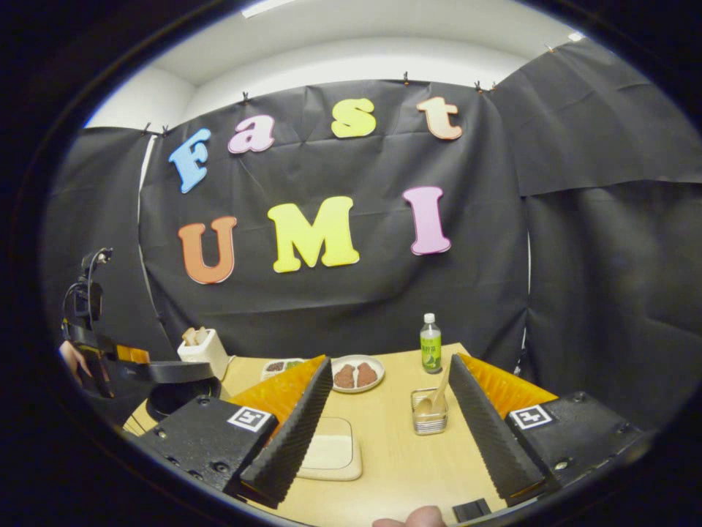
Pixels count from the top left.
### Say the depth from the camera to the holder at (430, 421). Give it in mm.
About 371 mm

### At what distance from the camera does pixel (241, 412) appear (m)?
About 0.066 m

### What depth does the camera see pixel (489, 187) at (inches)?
About 33.9 in

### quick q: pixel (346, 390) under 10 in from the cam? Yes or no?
No

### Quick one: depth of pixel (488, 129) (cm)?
About 84.3 cm

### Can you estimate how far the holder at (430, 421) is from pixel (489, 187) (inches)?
About 40.4 in

